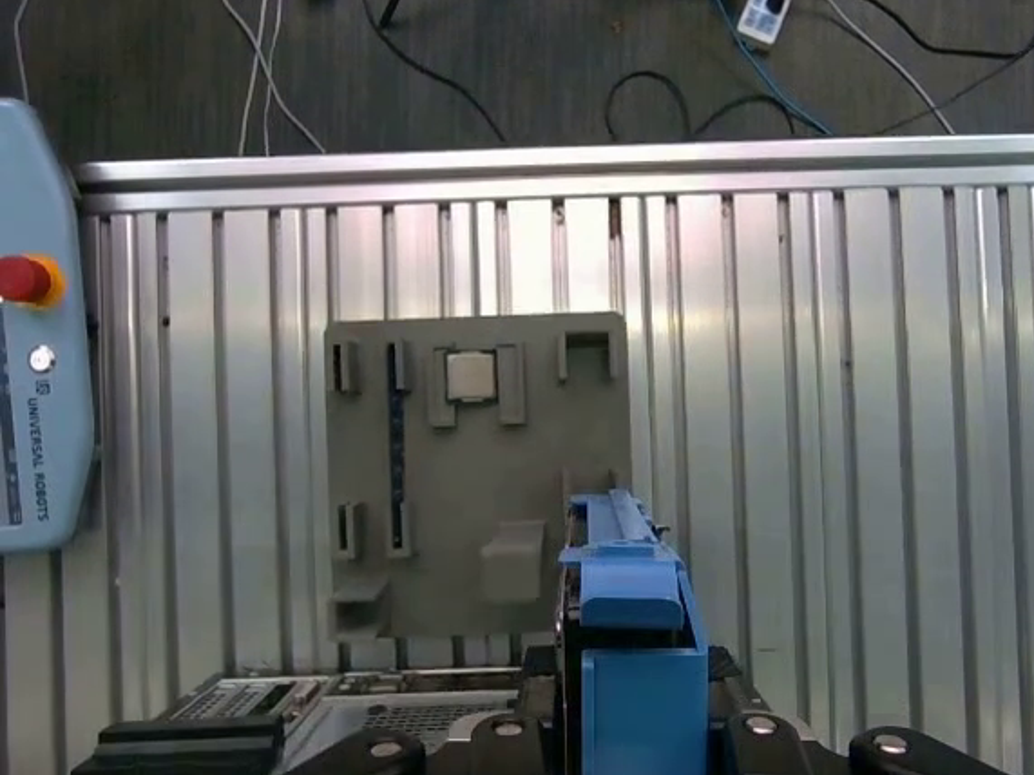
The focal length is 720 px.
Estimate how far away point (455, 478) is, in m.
0.49
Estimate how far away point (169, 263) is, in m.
0.50
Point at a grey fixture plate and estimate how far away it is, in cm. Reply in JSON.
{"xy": [419, 506], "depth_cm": 49.1}
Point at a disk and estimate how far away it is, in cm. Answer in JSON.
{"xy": [629, 632], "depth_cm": 12.7}
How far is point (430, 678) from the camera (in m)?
0.48
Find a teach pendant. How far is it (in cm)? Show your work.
Pixel: (37, 397)
Endpoints: (47, 142), (47, 549)
Apparent span = 549 - 142 = 407 px
Real span: about 26.7 cm
Distance = focal length * real span / apparent span = 720 * 26.7 / 407 = 47.2 cm
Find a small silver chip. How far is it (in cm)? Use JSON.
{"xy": [475, 373], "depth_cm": 48.6}
